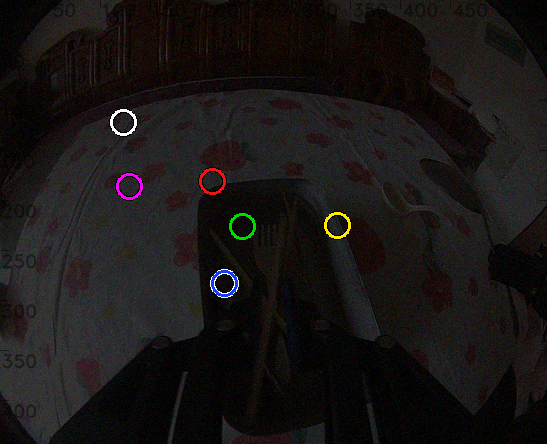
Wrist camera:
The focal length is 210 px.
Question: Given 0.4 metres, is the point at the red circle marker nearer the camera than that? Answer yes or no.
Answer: Yes.

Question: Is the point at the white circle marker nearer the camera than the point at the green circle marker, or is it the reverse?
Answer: The point at the green circle marker.

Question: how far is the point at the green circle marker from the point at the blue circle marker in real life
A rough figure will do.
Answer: 0.08 metres.

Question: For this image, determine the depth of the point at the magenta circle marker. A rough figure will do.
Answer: 0.25 metres.

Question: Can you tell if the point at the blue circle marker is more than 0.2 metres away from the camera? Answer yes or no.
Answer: No.

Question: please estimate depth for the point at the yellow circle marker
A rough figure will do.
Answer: 0.18 metres.

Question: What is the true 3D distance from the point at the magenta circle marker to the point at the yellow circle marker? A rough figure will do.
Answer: 0.29 metres.

